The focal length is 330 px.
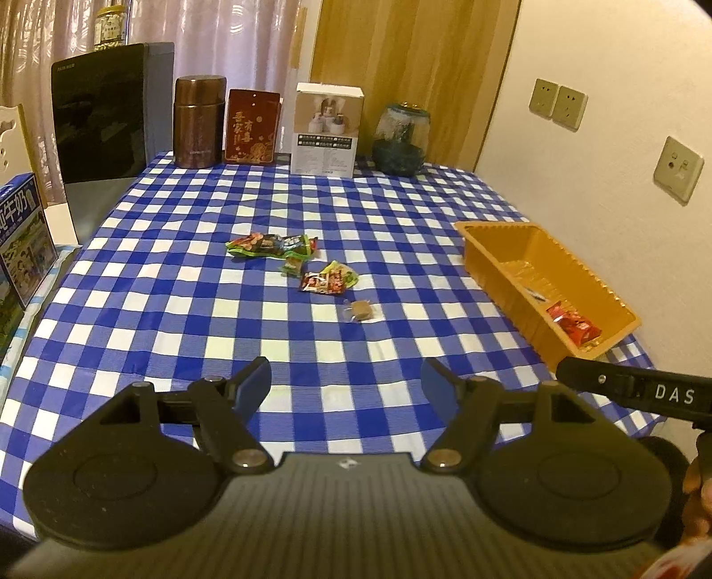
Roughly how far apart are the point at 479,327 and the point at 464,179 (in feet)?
1.804

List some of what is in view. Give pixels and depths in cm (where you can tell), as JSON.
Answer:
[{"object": "tray", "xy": [503, 250], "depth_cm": 49.8}, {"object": "milk carton", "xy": [22, 236]}]

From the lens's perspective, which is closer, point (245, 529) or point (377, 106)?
point (245, 529)

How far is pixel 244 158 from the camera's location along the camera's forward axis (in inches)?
25.22

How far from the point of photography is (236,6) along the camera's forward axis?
1011 millimetres

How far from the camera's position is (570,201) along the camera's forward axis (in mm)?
555

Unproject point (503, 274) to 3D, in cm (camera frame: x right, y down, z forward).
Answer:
(18.8, -0.9, 36.6)

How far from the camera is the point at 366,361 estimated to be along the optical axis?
1.045ft

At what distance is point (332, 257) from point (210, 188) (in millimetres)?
284

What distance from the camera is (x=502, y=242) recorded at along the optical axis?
0.490 meters

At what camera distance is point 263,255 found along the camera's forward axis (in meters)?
0.419

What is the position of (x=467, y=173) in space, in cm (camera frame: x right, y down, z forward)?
(33.6, -29.8, 84.7)

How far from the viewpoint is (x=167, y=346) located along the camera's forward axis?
0.930 ft

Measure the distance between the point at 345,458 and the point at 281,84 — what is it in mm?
1590

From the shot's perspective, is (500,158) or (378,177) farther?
(500,158)

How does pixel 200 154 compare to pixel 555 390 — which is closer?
pixel 555 390

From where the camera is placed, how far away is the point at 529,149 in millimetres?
657

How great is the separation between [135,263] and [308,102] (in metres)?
0.421
